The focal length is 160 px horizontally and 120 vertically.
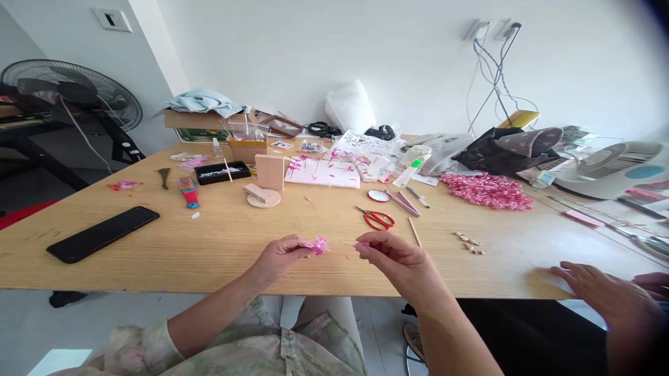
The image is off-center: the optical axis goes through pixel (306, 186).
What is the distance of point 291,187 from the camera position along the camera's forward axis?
534 millimetres

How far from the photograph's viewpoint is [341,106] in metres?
0.977

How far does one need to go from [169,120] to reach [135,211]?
0.532 meters

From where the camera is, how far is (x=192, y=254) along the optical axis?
332mm

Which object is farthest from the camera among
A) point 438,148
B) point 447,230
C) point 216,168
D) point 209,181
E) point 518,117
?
point 518,117

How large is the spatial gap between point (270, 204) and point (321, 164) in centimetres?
31.9

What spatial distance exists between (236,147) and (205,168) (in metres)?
0.148

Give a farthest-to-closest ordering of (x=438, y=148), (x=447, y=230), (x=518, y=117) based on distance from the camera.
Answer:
(x=518, y=117), (x=438, y=148), (x=447, y=230)

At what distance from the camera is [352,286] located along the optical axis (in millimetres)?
303

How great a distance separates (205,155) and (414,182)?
2.836 feet

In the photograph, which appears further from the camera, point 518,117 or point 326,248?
point 518,117

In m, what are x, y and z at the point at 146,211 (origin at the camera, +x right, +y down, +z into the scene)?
(-0.391, 0.080, 0.401)

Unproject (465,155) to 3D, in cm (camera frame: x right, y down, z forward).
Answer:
(77.5, -20.6, 79.1)

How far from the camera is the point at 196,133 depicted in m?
0.764

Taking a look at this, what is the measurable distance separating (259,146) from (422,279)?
2.048ft

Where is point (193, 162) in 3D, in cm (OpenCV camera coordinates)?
(-42.9, -12.5, 62.6)

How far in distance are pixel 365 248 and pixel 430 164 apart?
75.4cm

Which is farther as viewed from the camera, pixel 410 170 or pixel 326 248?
pixel 410 170

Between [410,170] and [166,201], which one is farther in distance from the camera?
[410,170]

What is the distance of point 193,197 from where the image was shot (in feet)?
1.527

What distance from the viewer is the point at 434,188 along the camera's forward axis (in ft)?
2.071

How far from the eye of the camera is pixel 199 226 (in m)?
0.391

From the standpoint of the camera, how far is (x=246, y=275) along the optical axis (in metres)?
0.234
